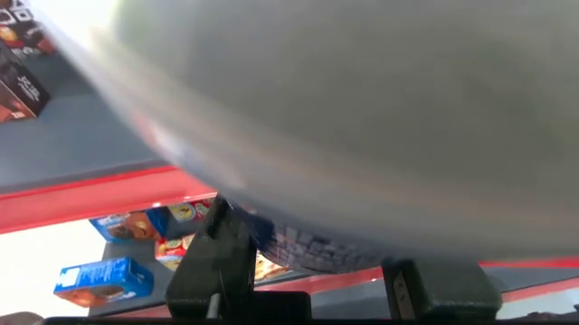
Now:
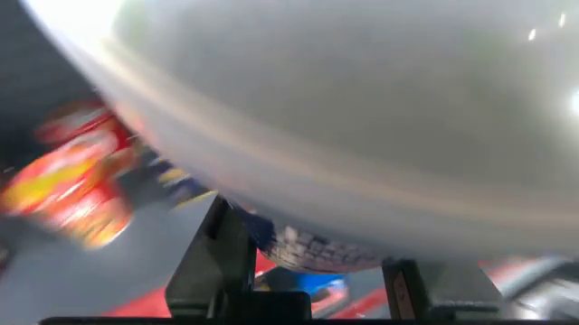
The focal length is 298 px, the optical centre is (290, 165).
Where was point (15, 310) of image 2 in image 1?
[44, 143]
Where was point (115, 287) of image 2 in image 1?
[142, 146]
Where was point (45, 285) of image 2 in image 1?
[75, 129]
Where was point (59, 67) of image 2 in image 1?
out of view
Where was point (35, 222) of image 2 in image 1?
[81, 71]
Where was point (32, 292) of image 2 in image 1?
[62, 131]
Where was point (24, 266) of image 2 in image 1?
[61, 108]
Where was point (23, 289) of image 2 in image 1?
[55, 127]
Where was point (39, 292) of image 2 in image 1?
[68, 133]
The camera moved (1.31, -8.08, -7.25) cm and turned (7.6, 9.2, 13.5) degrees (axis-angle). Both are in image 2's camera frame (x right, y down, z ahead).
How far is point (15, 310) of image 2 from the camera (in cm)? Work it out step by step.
Same point in image 1: (44, 143)
Lens distortion: small
Corrected for the turn = (44, 143) rotated by (-7.6, -9.2, -13.5) degrees = (-47, 257)
Shift in x = -47 − 15 = -62 px
Pixels from centre = -47 − 290 = -337 px
Depth = (focal length × move right − pixels from centre × move ahead) / shift = (298 × 1.31 − (-337) × (-7.25)) / (-62) = (390.38 − 2443.25) / (-62) = -2052.87 / (-62) = 33.1 cm
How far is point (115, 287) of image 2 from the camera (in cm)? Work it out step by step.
Same point in image 1: (142, 146)
Lens distortion: small
Corrected for the turn = (142, 146) rotated by (-7.6, -9.2, -13.5) degrees = (80, 230)
Shift in y = 230 − 287 = -57 px
Pixels from centre = 230 − 165 = 65 px
Depth = (focal length × move down − pixels from centre × move ahead) / shift = (298 × (-8.08) − 65 × (-7.25)) / (-57) = (-2407.84 − (-471.25)) / (-57) = -1936.59 / (-57) = 34.0 cm
